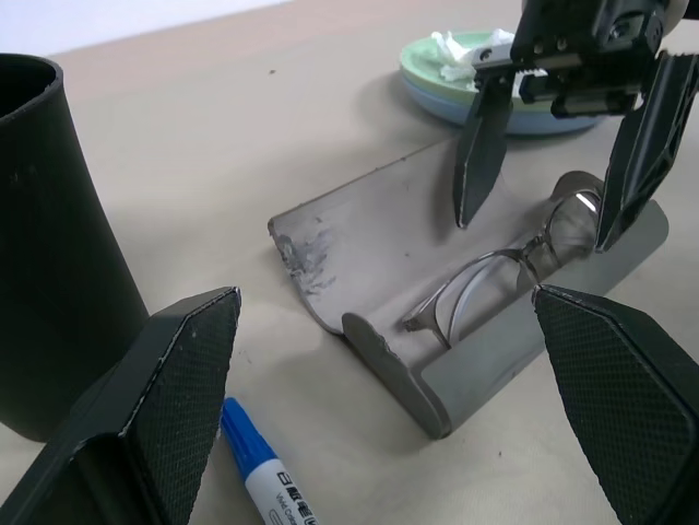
(1) Camera distance of the point at x=357, y=395?
[a] 7 in
[b] 2 in
[c] 4 in
Solution: [a] 7 in
(2) Camera distance of the point at x=573, y=310?
[a] 22 in
[b] 3 in
[c] 12 in
[d] 6 in
Solution: [b] 3 in
(3) Camera distance of the point at x=599, y=280?
[a] 5 in
[b] 8 in
Solution: [b] 8 in
(4) Camera distance of the point at x=566, y=364?
[a] 4 in
[b] 6 in
[c] 11 in
Solution: [a] 4 in
(5) Camera distance of the point at x=511, y=350?
[a] 7 in
[b] 30 in
[c] 14 in
[d] 3 in
Solution: [a] 7 in
